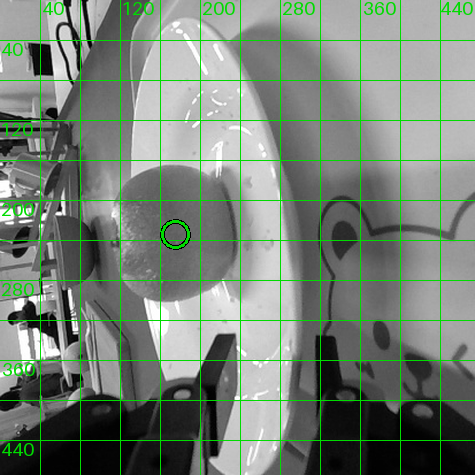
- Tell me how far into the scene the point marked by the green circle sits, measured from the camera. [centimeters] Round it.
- approximately 23 centimeters
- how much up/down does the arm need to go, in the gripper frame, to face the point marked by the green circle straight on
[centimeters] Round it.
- up: 4 centimeters
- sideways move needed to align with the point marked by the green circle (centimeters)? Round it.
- left: 6 centimeters
